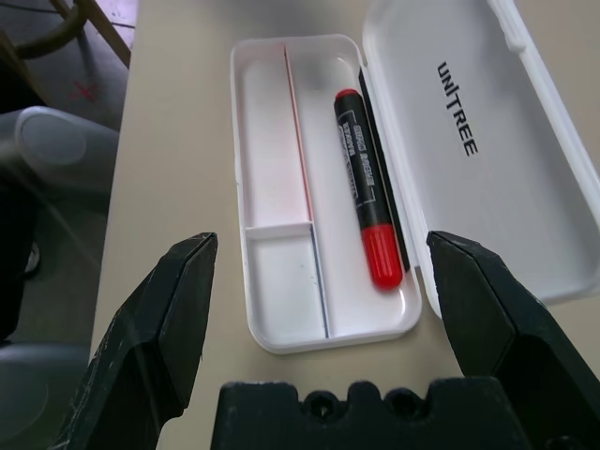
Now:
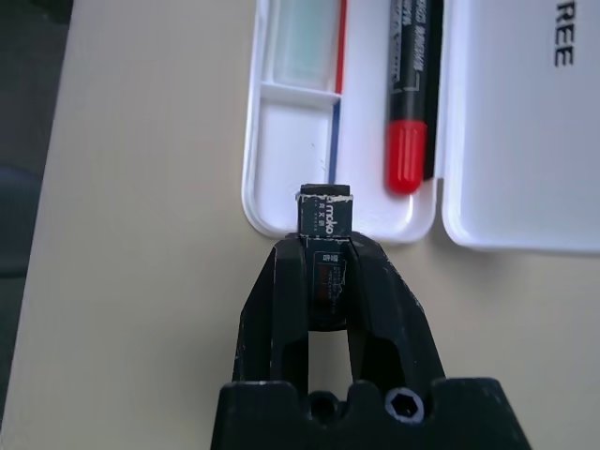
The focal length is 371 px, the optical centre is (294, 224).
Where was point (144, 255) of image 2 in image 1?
hidden
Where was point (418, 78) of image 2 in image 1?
[373, 191]
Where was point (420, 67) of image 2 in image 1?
[372, 183]
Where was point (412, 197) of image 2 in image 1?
[400, 288]
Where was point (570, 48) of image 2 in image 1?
[472, 141]
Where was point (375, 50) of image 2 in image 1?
[334, 179]
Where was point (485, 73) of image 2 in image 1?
[424, 173]
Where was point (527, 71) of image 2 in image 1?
[451, 164]
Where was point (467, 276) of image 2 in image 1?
hidden
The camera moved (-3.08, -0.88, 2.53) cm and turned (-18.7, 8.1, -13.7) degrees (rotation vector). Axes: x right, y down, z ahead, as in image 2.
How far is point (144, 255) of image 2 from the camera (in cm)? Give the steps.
Match in image 1: hidden, so can't triangulate
Depth ≈ 15.5 cm
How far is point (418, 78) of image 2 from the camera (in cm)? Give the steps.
Match in image 1: (373, 191)
Lens distortion: small
With the camera's turn undone = (373, 191) rotated by (18.7, -8.1, 13.7) degrees = (344, 79)
Parallax in x = 344 - 418 = -74 px
Pixels from centre = 344 - 294 = 50 px
Depth = (focal length · move right - pixels from centre · move ahead) / parallax = (371 · (-3.08) - 50 · 2.53) / (-74) = (-1142.68 - 126.5) / (-74) = -1269.18 / (-74) = 17.2 cm
